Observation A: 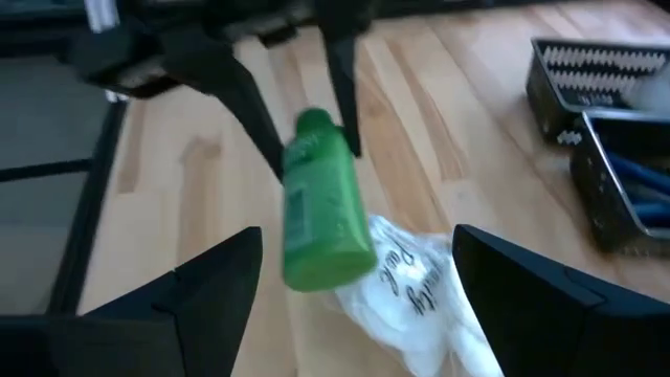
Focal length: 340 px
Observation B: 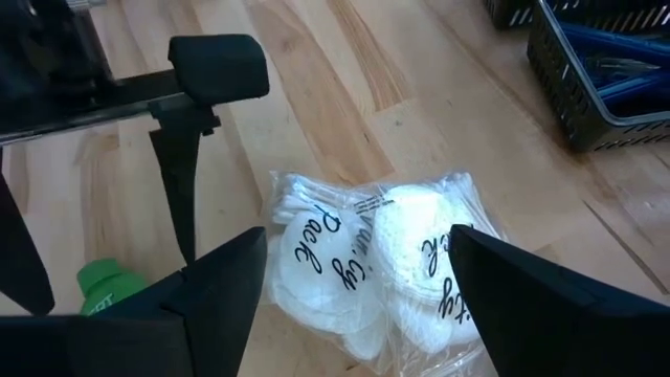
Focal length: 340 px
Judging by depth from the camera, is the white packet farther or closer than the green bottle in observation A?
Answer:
farther
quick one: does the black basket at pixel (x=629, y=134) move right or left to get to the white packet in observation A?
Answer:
left
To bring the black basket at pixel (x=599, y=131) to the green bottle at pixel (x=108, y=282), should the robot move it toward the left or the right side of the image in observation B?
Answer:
left
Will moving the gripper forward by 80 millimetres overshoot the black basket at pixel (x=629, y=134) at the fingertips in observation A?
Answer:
no
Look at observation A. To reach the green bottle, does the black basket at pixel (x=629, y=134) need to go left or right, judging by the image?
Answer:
left
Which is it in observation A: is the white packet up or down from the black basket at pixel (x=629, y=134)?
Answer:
down
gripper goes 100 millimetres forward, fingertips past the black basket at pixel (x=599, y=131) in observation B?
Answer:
yes
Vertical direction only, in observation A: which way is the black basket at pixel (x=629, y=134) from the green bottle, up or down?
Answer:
up
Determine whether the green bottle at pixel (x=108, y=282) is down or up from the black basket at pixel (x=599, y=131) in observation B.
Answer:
down
